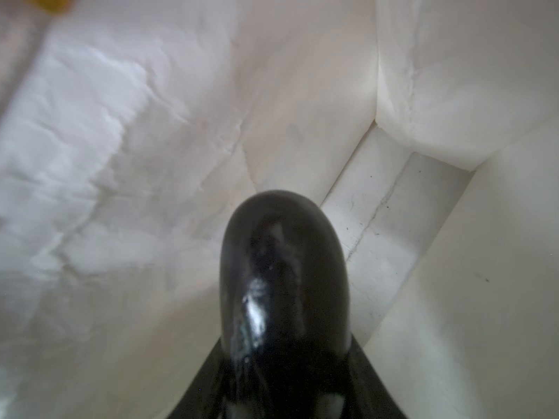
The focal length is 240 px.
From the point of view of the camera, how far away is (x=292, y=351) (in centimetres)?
6.2

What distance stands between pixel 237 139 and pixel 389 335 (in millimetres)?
165

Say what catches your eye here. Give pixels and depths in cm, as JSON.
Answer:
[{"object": "eggplant", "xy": [284, 283], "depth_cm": 6.3}]

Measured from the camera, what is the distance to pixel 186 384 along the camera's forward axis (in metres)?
0.189

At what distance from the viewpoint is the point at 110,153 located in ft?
0.207

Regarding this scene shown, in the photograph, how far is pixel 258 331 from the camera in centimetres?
6.2

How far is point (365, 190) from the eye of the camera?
0.637ft

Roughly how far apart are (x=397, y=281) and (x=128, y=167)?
0.188 metres

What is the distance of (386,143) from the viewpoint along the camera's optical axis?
0.191m

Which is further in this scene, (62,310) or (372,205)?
(372,205)

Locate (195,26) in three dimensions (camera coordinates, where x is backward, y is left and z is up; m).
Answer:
(-0.060, 0.021, 0.044)

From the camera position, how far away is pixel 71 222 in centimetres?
6.6

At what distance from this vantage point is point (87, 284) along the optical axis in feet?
0.265

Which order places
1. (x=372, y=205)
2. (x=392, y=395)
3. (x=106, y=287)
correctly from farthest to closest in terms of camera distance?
(x=372, y=205)
(x=392, y=395)
(x=106, y=287)

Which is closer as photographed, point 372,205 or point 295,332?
point 295,332

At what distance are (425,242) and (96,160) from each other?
0.653 feet

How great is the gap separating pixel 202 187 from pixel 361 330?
16.7cm

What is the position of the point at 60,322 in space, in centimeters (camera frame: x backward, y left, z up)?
(-8.1, 7.3, -3.5)
